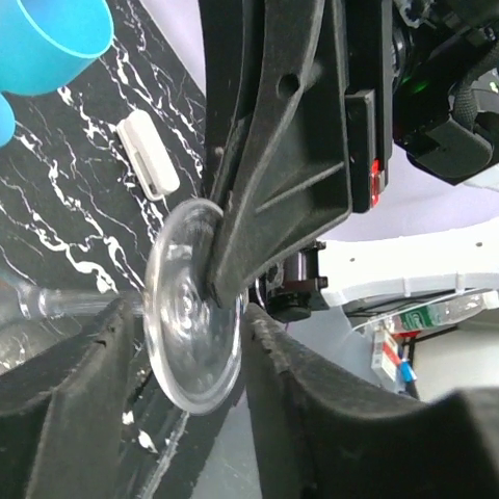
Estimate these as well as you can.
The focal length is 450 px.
Q: The blue cup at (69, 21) left of the jaws? True or false?
A: True.
Q: To widen the gripper's gap from the blue goblet, is a move to the left or to the right needed?
A: Right.
Q: If the gripper were moved 500 mm forward, would its fingertips stop short of the blue goblet? True or false?
A: False.
Q: Does 210 mm of forward motion overshoot the blue cup, in terms of where the gripper's fingertips end up? True or false?
A: False.
